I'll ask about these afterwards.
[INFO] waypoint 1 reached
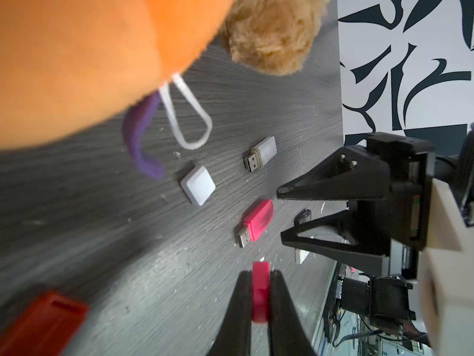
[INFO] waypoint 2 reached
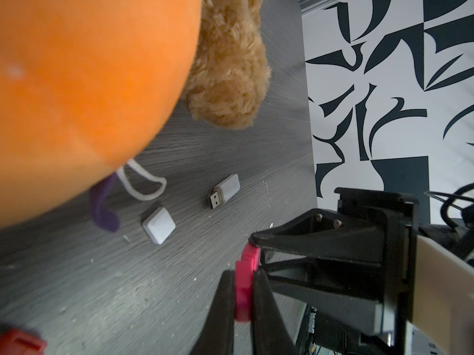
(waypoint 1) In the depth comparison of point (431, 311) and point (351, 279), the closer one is point (431, 311).
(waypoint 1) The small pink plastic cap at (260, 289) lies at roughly 3.4 in from the camera.
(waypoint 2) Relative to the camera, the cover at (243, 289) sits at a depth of 3.4 in.
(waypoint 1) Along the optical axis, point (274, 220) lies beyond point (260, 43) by 4.5 in.
